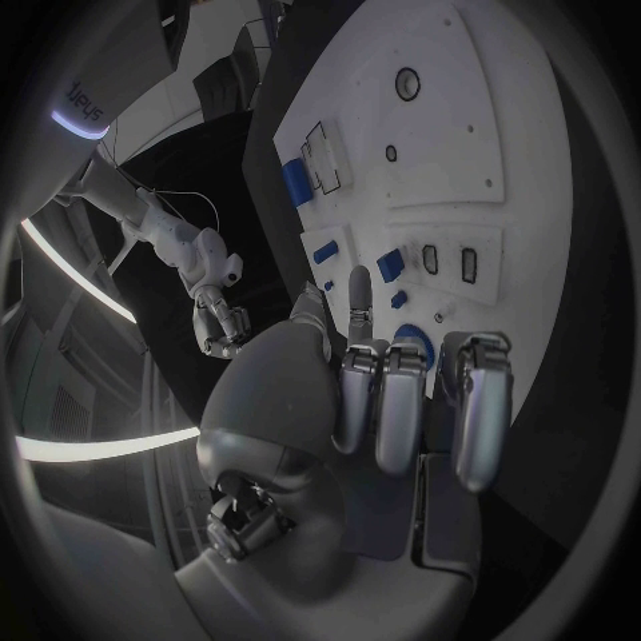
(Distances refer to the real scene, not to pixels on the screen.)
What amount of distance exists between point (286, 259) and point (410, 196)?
0.512 meters

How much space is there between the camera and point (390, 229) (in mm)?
172

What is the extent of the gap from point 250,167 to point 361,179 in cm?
49.4

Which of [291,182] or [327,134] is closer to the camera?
[327,134]

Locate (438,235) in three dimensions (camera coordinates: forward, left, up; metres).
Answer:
(0.129, -0.096, 0.058)

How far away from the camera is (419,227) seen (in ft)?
0.466

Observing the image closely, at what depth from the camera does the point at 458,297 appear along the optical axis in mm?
142

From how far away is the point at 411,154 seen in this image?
0.112 meters

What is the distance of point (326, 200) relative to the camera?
0.253 metres

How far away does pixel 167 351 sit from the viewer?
857 millimetres

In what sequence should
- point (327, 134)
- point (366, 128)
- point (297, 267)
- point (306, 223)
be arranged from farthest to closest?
point (297, 267) > point (306, 223) > point (327, 134) > point (366, 128)

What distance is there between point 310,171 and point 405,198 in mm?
156

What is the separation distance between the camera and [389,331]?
27.0 centimetres

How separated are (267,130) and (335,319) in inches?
15.00

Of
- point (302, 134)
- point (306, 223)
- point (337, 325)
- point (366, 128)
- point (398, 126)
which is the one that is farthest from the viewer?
point (337, 325)

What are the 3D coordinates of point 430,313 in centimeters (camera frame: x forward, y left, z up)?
(18.3, -11.9, 0.8)

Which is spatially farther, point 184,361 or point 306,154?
point 184,361

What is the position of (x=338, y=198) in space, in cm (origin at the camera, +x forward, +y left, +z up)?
(22.8, -2.0, 13.5)

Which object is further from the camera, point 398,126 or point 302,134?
point 302,134

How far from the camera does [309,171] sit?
0.802 ft

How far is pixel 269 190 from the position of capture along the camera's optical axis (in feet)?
1.484

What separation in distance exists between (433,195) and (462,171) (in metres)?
0.030

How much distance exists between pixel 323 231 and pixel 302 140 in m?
0.120
